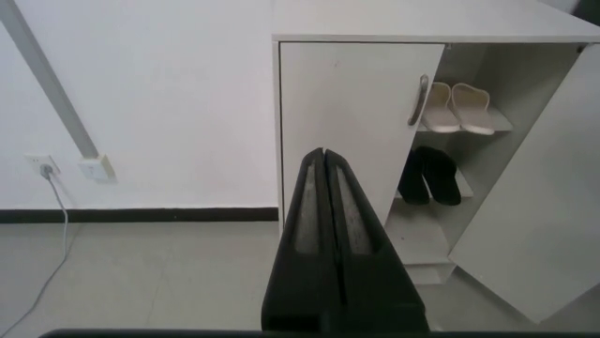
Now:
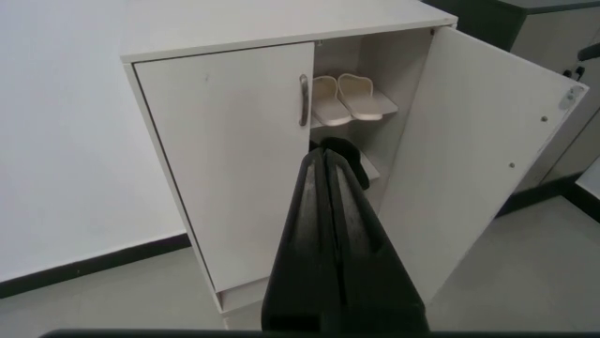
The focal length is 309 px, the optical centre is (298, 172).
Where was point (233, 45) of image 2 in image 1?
[368, 37]
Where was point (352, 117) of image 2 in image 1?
[461, 128]
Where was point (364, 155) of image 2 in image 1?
[459, 171]
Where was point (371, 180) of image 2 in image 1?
[463, 198]
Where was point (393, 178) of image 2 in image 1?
[489, 200]
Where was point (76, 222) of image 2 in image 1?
[183, 175]
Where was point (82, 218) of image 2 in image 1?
[189, 173]
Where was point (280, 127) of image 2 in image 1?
[389, 122]
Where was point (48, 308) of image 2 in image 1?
[147, 241]
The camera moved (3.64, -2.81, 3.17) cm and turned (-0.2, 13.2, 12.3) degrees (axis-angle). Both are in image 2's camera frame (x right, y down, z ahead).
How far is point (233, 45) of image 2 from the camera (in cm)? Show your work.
Match in image 1: (368, 37)
Lens distortion: small
Corrected for the turn = (368, 37) rotated by (0.2, -13.2, -12.3) degrees = (266, 34)
Parallax in x = 266 − 233 = 33 px
Pixels from centre = 266 − 298 = -32 px
Depth = (focal length × move right − pixels from centre × move ahead) ÷ parallax = (309 × 3.64 − (-32) × 3.17) ÷ 33 = (1124.76 − (-101.44)) ÷ 33 = 1226.2 ÷ 33 = 37.2 cm
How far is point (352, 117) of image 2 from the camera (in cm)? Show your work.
Match in image 1: (461, 128)
Lens distortion: small
Corrected for the turn = (461, 128) rotated by (0.2, -13.2, -12.3) degrees = (367, 107)
Parallax in x = 367 − 352 = 15 px
Pixels from centre = 367 − 298 = 69 px
Depth = (focal length × move right − pixels from centre × move ahead) ÷ parallax = (309 × 3.64 − 69 × 3.17) ÷ 15 = (1124.76 − 218.73) ÷ 15 = 906.03 ÷ 15 = 60.4 cm
